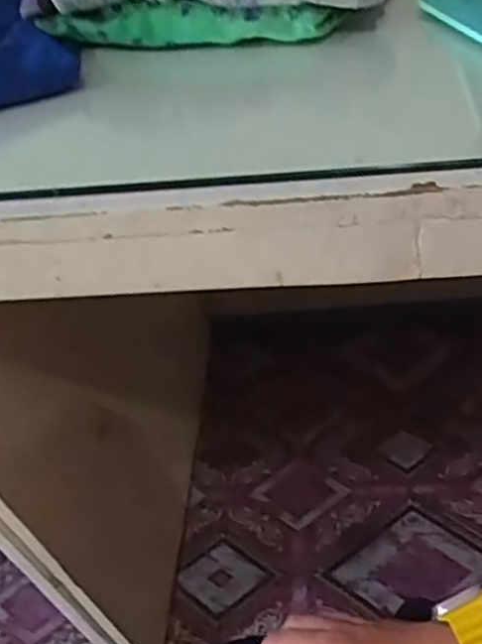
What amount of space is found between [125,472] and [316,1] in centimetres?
61.9

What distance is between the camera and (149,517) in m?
0.937

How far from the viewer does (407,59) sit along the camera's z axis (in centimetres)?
44.4

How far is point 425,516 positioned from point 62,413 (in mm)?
578

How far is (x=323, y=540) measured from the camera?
39.08 inches

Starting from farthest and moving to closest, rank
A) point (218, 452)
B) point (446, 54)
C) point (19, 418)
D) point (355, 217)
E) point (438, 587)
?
point (218, 452) > point (438, 587) > point (19, 418) > point (446, 54) > point (355, 217)

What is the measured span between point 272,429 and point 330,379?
6.12 inches

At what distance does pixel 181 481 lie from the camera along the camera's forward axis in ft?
3.538

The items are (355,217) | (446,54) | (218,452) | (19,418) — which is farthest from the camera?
(218,452)

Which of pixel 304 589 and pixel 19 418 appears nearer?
pixel 19 418

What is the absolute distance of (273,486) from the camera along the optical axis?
3.502ft

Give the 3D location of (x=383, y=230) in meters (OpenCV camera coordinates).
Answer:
(0.072, -0.045, 0.342)

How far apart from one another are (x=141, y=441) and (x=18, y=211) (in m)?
0.605

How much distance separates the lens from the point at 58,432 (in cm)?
67.4

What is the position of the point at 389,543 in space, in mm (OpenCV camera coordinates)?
(218, 327, 976)

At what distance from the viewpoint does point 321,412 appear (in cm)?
120.9

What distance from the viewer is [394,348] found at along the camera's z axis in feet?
3.970

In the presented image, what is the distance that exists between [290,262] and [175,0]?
7.32 inches

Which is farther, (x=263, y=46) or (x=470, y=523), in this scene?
(x=470, y=523)

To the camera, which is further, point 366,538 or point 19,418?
point 366,538

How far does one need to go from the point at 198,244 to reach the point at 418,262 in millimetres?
115

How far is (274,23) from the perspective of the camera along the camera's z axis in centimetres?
42.7

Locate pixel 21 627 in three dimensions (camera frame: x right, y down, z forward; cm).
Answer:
(-31.3, 44.0, 99.2)
